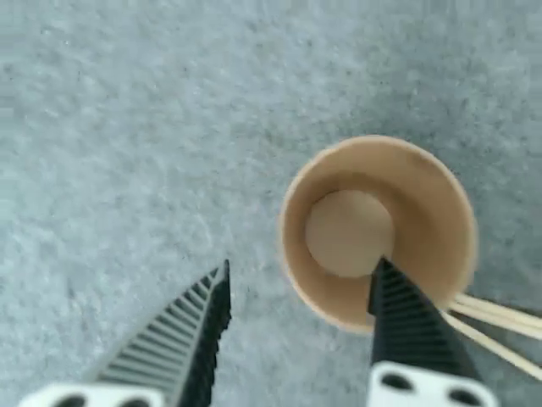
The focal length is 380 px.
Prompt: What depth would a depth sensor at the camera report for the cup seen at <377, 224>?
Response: 20.7 centimetres.

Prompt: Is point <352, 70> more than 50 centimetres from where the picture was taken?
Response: No.

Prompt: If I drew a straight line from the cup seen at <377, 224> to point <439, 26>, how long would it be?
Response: 11.2 centimetres.

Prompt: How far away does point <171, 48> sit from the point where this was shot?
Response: 21.0 centimetres.

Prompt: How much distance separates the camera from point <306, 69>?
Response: 21.0 centimetres.

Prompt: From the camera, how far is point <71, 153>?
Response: 21.4 centimetres.

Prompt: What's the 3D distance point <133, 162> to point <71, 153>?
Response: 3.5 centimetres.

